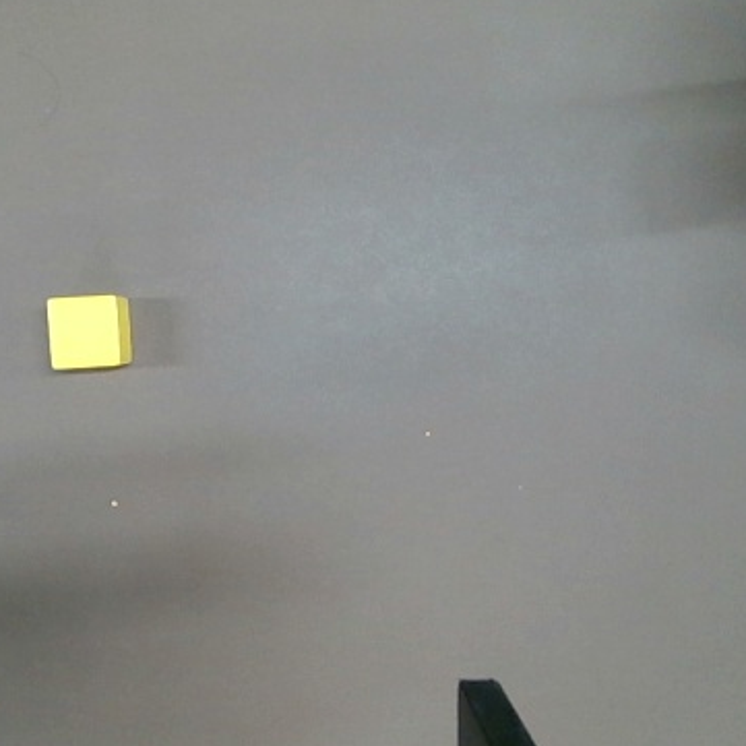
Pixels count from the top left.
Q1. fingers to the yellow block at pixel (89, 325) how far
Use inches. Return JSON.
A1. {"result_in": 16.8}

